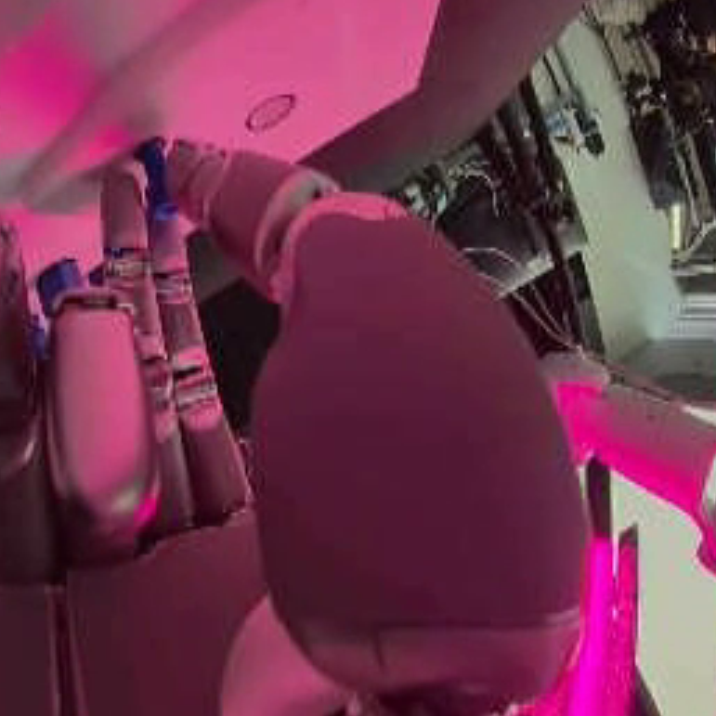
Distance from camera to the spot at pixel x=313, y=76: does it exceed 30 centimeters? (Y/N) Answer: N
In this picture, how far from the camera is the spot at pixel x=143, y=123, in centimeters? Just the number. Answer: 9.2
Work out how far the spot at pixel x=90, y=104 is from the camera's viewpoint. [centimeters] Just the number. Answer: 7.2
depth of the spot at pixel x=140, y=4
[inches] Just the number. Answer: 2.2
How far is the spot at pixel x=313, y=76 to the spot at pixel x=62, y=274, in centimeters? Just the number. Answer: 13.4
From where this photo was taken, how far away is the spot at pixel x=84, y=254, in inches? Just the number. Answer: 5.7
